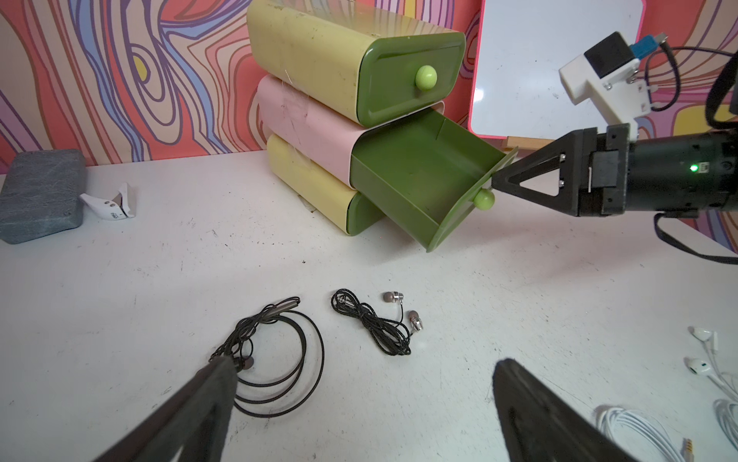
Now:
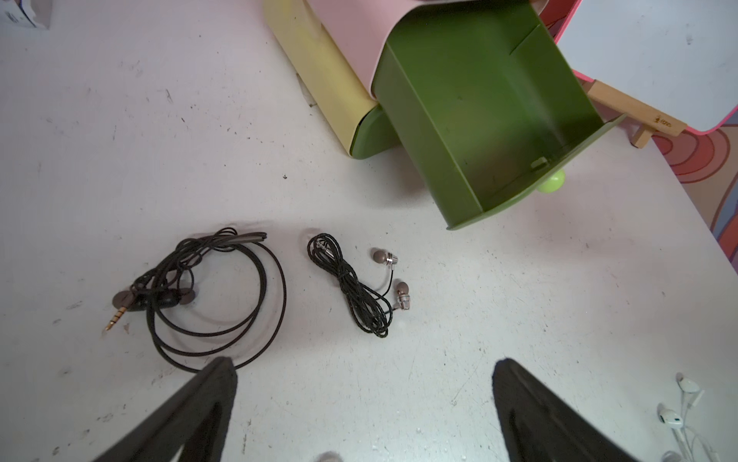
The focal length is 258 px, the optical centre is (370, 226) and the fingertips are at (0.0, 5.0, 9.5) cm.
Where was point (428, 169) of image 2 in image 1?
[400, 217]
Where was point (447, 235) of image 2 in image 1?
[438, 269]
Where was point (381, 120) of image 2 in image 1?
[362, 200]
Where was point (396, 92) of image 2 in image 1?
[366, 180]
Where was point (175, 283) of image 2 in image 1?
[238, 352]
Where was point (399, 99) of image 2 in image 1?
[369, 183]
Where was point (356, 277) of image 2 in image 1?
[375, 313]
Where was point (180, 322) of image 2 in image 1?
[246, 381]
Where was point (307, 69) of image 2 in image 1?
[306, 188]
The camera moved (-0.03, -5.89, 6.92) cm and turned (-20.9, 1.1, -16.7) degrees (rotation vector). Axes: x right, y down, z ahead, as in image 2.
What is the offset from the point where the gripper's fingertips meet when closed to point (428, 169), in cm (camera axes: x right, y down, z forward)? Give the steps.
Match in image 1: (400, 217)
Lens distortion: small, but non-square pixels can throw off triangulation
Estimated depth ~ 18.3 cm
Right of the camera ~ 4.1 cm
Down from the camera ~ -3.8 cm
Offset = (right, down, depth) - fingertips = (4.1, -3.8, 18.3) - (0.0, 5.0, 9.5) = (4.1, -8.8, 8.8) cm
Would closing now pinch that exact spot? no
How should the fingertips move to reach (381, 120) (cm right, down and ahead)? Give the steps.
Match in image 1: (362, 200)
Lens distortion: small, but non-square pixels can throw off triangulation
Estimated depth ~ 23.2 cm
Right of the camera ~ 1.0 cm
Down from the camera ~ -9.0 cm
Offset = (right, down, depth) - fingertips = (1.0, -9.0, 23.2) - (0.0, 5.0, 9.5) = (1.0, -14.0, 13.7) cm
Would closing now pinch that exact spot? no
